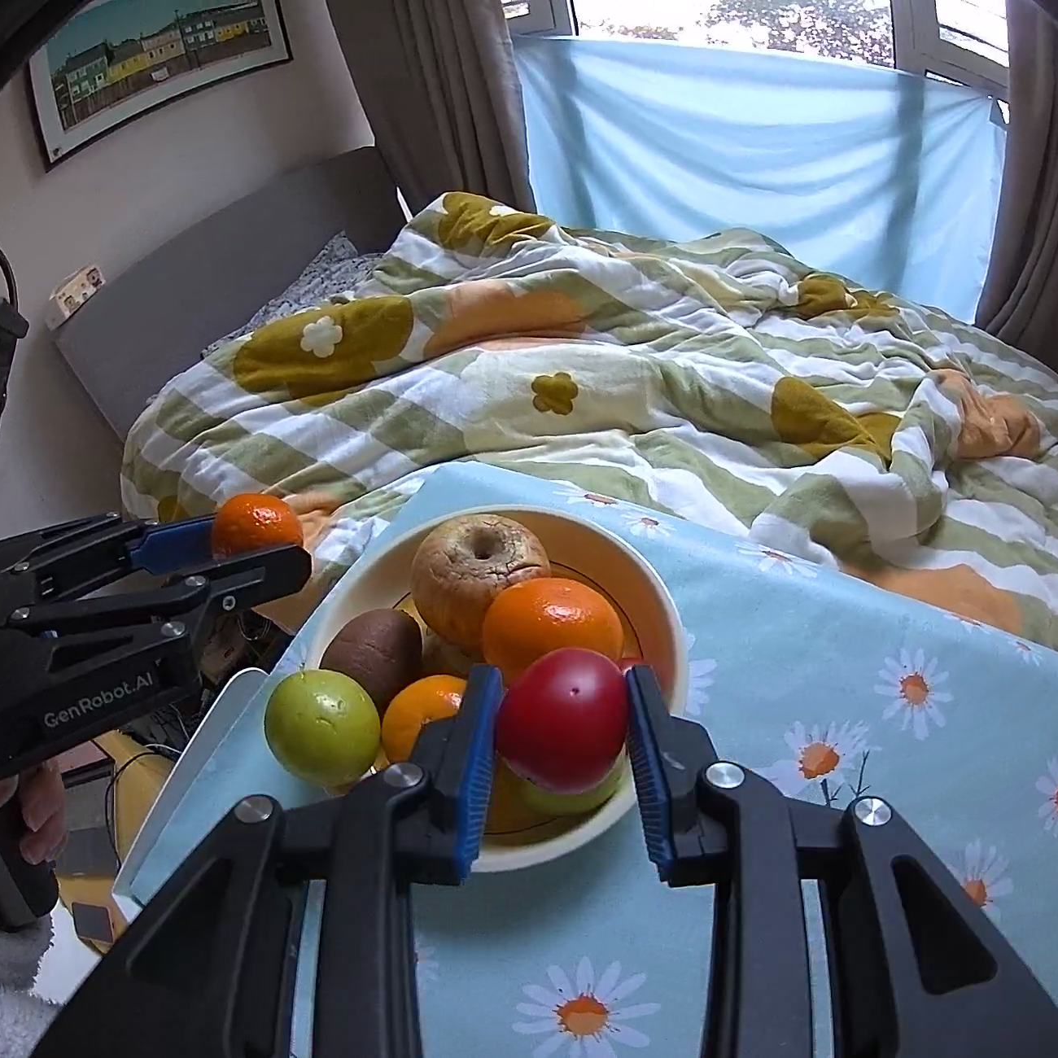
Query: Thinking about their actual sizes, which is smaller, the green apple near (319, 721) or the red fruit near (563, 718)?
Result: The red fruit.
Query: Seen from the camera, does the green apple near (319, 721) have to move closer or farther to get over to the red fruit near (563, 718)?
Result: Closer.
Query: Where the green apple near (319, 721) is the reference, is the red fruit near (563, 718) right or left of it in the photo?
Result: Right.
